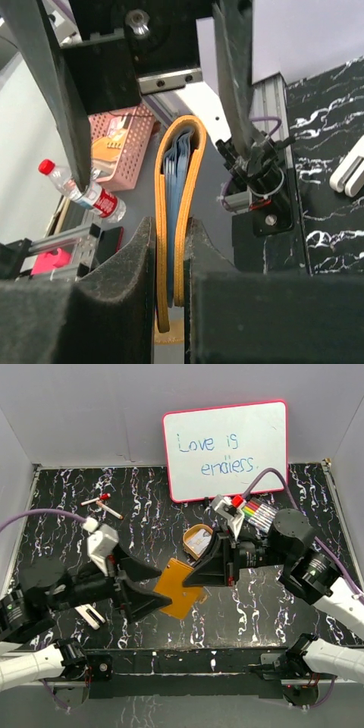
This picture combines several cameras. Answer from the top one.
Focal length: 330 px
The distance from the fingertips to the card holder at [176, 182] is 3.2cm.
